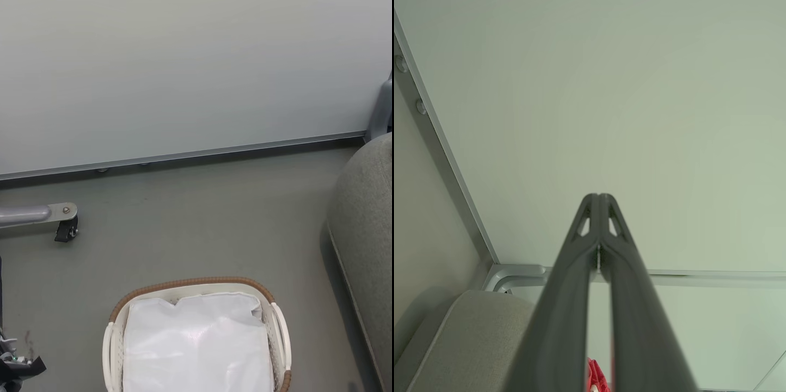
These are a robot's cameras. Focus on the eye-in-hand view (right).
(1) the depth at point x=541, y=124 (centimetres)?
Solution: 60.4cm
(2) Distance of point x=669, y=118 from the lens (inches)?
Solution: 21.8in
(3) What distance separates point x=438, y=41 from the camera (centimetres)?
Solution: 51.3cm
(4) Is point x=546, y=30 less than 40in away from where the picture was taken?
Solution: yes
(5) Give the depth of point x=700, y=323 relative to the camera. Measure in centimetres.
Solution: 96.1cm
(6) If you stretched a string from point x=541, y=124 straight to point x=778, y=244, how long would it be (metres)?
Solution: 0.710m
